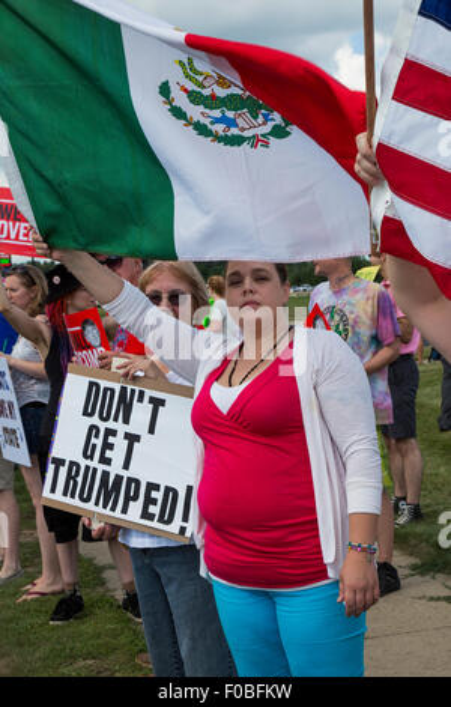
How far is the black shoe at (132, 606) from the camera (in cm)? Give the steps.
Opposite edges: (132, 591), (138, 622)
Physical size across the line of sight ≈ 19.6 cm
Apparent size = √((138 − 132)² + (622 − 591)²) = 32 px
Focal length ≈ 880 px
Depth = focal length × physical size ÷ apparent size = 880 × 19.6 ÷ 32 = 539.0 cm
